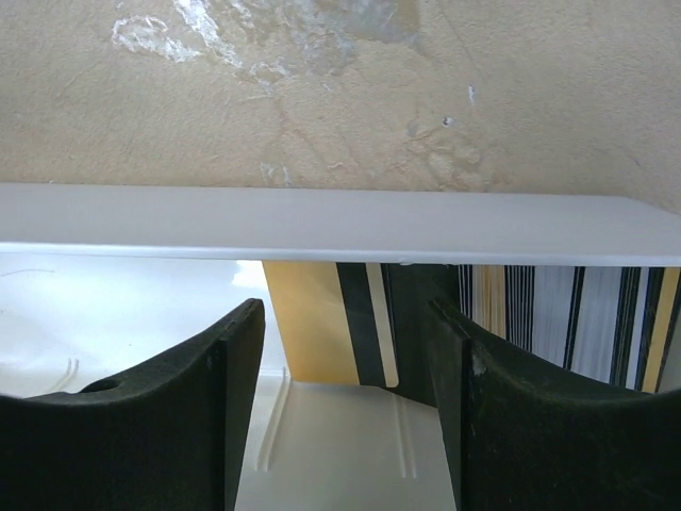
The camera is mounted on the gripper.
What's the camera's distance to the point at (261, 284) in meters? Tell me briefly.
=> 0.194 m from the camera.
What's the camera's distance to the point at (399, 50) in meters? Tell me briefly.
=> 0.157 m from the camera.
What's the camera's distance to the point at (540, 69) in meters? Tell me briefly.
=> 0.158 m from the camera.
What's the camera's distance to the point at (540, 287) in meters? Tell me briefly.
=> 0.145 m from the camera.
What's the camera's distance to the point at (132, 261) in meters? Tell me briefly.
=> 0.192 m from the camera.
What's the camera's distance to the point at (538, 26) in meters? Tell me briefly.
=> 0.152 m from the camera.
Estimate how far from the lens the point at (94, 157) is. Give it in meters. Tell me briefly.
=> 0.175 m or so.
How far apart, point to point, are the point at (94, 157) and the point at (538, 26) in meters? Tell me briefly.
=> Around 0.184 m.
